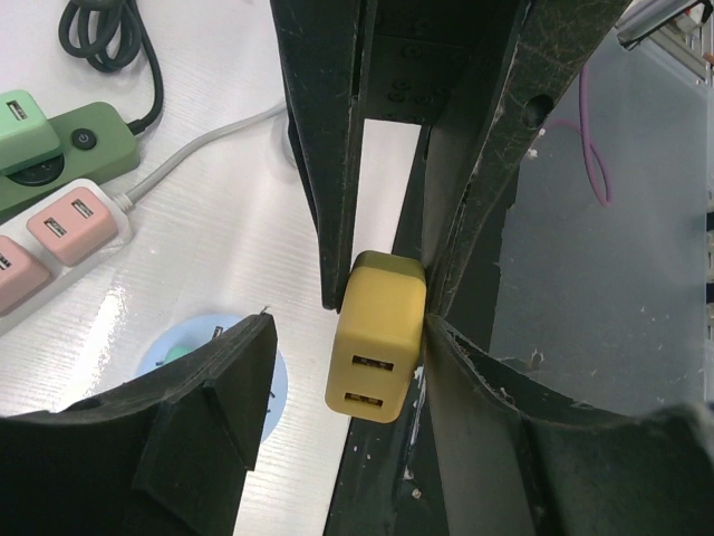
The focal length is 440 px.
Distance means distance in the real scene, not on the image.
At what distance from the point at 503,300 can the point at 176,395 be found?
43.6 centimetres

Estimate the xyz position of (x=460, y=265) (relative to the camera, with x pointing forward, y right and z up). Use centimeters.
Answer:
(14.4, 3.2, 0.2)

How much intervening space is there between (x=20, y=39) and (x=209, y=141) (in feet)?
0.488

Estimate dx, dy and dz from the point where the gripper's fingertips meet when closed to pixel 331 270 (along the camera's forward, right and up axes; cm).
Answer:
(-0.7, -0.5, 1.7)

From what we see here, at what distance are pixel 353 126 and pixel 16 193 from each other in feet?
0.920

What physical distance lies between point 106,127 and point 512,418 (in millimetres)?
349

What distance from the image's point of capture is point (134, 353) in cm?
32.1

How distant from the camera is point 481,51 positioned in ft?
0.406

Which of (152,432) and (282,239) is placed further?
(282,239)

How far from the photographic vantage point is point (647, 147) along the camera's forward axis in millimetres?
634

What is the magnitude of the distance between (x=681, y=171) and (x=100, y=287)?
2.549 ft

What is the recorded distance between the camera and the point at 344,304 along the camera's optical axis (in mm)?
137

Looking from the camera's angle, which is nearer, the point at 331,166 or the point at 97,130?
the point at 331,166

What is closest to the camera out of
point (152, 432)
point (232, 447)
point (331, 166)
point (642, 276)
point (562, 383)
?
point (152, 432)

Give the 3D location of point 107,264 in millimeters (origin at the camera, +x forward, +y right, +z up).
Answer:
(324, -190, 6)

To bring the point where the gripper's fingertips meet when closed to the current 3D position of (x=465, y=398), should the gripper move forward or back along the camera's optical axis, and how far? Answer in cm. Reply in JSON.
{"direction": "back", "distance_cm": 6.4}

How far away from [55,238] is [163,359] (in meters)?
0.103

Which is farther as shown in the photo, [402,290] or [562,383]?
[562,383]

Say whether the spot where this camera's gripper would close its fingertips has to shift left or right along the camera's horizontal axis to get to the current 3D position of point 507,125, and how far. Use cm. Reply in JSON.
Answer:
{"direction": "right", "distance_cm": 4.4}

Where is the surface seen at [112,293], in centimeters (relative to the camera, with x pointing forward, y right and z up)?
(32.2, -18.6, -1.5)

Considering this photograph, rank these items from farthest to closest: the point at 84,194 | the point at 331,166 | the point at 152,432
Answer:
the point at 84,194
the point at 331,166
the point at 152,432

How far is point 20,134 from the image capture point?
0.827ft

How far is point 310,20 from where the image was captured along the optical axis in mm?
99

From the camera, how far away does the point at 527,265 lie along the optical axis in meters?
0.494

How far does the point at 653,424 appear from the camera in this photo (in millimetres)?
35

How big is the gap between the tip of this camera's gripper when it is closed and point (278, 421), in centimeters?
21.1

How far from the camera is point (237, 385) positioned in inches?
4.12
